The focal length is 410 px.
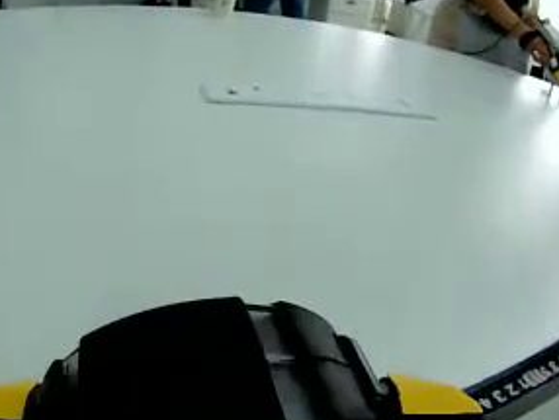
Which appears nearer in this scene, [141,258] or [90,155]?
[141,258]

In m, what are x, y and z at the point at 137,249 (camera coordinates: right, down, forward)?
(-0.077, 0.022, 0.215)

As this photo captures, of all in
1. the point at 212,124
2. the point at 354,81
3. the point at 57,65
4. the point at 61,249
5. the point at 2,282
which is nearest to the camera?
the point at 2,282

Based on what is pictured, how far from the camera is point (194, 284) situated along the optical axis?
20.5cm

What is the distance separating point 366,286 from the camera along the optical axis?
9.04 inches

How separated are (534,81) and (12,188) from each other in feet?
5.350

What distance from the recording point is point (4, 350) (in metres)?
0.142

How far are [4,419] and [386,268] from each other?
0.709 ft

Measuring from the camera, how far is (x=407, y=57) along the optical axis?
87.6cm

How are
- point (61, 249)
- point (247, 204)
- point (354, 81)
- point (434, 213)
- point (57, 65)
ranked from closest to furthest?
point (61, 249) < point (247, 204) < point (434, 213) < point (57, 65) < point (354, 81)

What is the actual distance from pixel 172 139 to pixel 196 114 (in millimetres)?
61

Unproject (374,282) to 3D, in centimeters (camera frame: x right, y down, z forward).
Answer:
(5.5, 4.2, 23.3)

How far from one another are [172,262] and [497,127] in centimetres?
55.9

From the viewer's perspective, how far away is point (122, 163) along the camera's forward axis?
281mm

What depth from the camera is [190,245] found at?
22.8 centimetres

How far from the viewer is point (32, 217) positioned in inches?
8.38

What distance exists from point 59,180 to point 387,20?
491.3 centimetres

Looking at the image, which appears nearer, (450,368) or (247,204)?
(450,368)

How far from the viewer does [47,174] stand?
0.819 feet

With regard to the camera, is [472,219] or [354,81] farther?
[354,81]

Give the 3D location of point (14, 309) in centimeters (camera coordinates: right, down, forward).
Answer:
(-12.1, 4.8, 16.0)

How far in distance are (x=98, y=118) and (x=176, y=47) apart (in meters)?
0.283

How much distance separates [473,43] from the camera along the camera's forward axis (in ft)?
4.359
